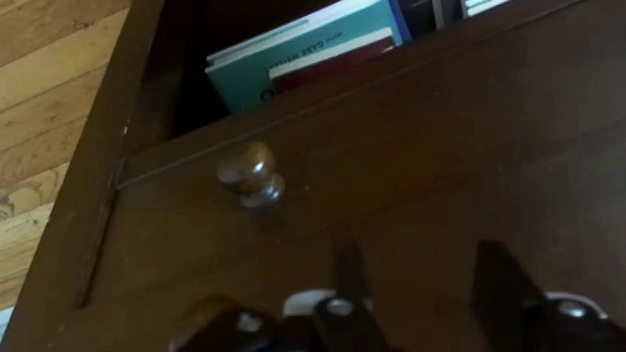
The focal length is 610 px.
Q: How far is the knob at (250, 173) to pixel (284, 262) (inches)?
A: 2.0 inches
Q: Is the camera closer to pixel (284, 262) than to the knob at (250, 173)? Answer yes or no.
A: yes
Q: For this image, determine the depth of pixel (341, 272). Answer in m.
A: 0.146 meters
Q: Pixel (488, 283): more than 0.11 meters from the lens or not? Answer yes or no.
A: yes
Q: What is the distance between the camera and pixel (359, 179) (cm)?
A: 24.8 centimeters
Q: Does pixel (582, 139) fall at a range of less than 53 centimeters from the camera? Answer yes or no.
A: yes
